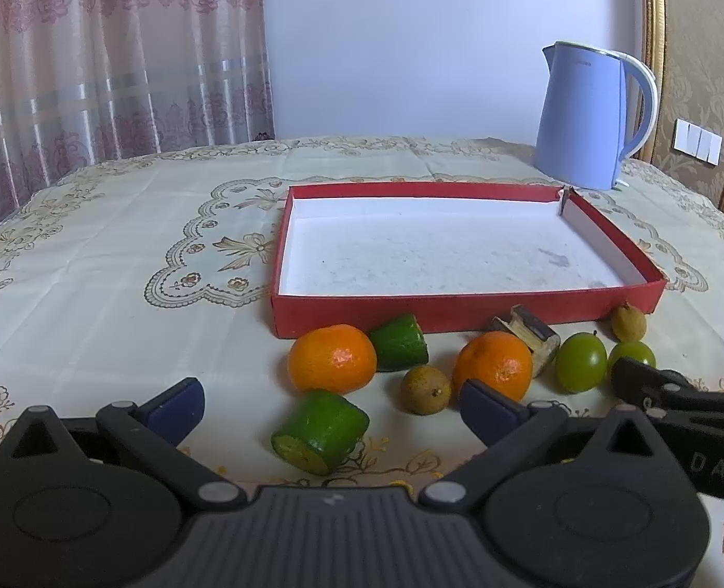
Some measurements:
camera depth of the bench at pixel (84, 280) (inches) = 11.4
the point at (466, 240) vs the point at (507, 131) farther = point at (507, 131)
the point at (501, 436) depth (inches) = 4.1
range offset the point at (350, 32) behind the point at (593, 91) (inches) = 23.5
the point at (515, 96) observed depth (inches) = 39.7
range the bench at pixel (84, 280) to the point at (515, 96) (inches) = 46.6
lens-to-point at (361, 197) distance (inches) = 15.0
